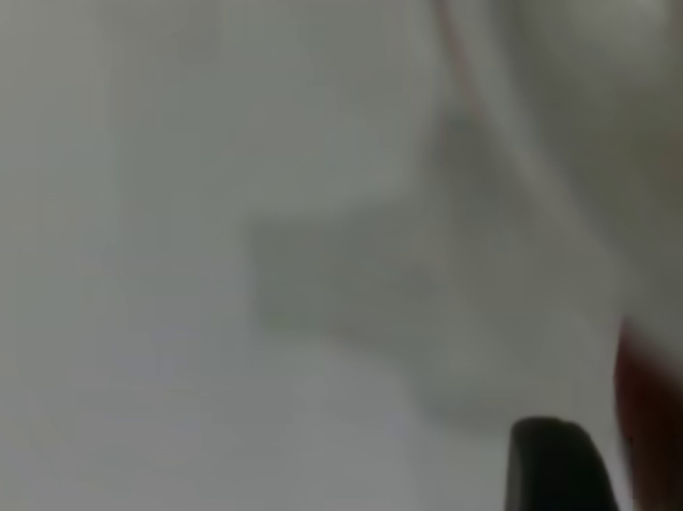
<question>Can you tell how far pixel (614, 37) is from the camera? (in inches) No need to be exact.</question>
<answer>7 inches</answer>
<question>Can you tell how far pixel (45, 247) is from the camera? (in inches) No need to be exact.</question>
<answer>9 inches</answer>
<question>Can you tell how far pixel (421, 463) is from the camera? (in inches) No need to be exact.</question>
<answer>9 inches</answer>
<question>Can you tell how far pixel (508, 351) is from the camera? (in inches) No need to be exact.</question>
<answer>8 inches</answer>
